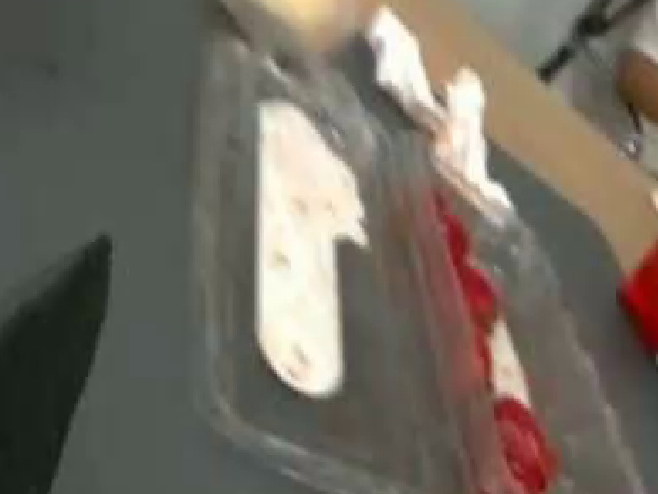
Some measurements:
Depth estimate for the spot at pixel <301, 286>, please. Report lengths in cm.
Around 33.2 cm.
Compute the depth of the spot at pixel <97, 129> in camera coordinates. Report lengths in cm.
Around 31.6 cm.
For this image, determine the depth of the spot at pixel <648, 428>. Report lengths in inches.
Around 19.2 in.
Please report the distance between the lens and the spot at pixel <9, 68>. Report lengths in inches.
Around 12.0 in.
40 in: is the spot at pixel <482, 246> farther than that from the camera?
Nope.
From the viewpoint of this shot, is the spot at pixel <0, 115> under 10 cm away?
Nope.
